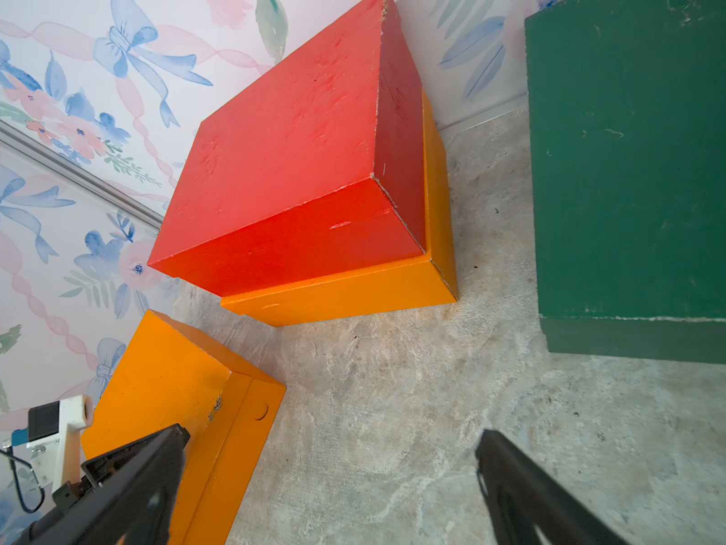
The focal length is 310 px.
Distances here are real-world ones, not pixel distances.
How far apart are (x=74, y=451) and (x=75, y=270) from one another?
0.586 meters

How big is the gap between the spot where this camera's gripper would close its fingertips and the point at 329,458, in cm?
35.9

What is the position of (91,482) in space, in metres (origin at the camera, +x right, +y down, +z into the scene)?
(-0.233, 0.168, 0.242)

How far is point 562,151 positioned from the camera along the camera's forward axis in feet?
0.934

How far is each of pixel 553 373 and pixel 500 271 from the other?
119mm

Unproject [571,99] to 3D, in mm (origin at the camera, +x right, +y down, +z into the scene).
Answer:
(192, -150, 301)

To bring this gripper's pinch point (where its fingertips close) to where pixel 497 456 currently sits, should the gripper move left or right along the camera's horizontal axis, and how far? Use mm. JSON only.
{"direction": "right", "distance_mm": 45}

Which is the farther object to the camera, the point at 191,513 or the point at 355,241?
the point at 191,513

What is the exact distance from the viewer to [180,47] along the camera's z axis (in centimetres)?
45.8

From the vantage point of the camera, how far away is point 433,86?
0.491 m

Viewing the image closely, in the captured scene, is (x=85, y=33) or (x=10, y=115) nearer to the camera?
(x=85, y=33)

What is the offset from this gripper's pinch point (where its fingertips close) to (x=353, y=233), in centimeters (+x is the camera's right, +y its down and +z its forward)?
(-0.3, -8.5, 19.0)

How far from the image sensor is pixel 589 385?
12.19 inches

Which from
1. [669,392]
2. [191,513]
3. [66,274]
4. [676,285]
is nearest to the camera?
[676,285]

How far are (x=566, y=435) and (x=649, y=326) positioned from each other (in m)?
0.135

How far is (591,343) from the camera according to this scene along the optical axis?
0.921 feet

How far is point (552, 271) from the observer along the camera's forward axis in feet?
0.822

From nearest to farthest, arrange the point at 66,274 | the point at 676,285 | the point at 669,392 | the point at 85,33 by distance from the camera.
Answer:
1. the point at 676,285
2. the point at 669,392
3. the point at 85,33
4. the point at 66,274

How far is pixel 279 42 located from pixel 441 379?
1.631ft

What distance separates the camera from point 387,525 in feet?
1.121

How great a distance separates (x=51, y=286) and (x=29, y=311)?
0.062m

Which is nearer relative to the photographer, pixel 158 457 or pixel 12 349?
pixel 158 457

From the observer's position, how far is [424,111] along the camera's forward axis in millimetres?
399

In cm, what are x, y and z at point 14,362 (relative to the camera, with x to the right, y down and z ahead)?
(-71.1, 17.1, 56.2)

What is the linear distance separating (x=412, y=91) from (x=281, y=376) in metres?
0.429

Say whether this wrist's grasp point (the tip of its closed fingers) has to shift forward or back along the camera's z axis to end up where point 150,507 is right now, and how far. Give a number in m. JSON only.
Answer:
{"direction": "back", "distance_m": 0.020}

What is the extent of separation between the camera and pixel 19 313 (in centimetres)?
57.9
